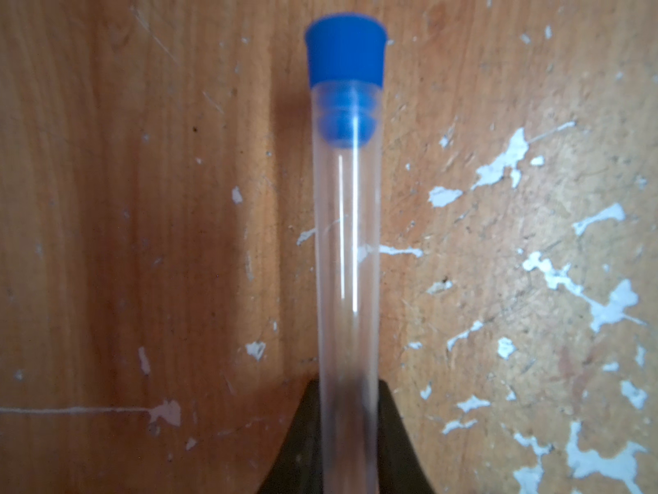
Camera-to-bench seen at (82, 214) range? (Unit: centimetres) Leave out the unit. -> 10.3
The bench seen at (82, 214) and the spot at (514, 98): distance? (Unit: centimetres) Leave out the unit. -> 14.4
How far is the spot at (564, 50) from me, looking through this camera? (Unit: centimetres) Leave out the unit. -> 7.1
If I'm looking through this camera, how far away is the spot at (521, 392)? (Unit: centimetres) Leave out the unit. -> 8.8
Distance of the spot at (561, 29) from the lens? (Unit: centimetres) Leave out the unit. -> 7.0
Distance, the spot at (580, 376) to the spot at (203, 256)? (Unit: centimetres) Leave out the unit. -> 13.0
How distant is the spot at (561, 29) from the spot at (521, 392)? (Unit: centimetres) Leave out the unit. -> 10.4
The spot at (457, 43) to the spot at (564, 50), how far? (Unit: centimetres) Leave out the unit. -> 3.0
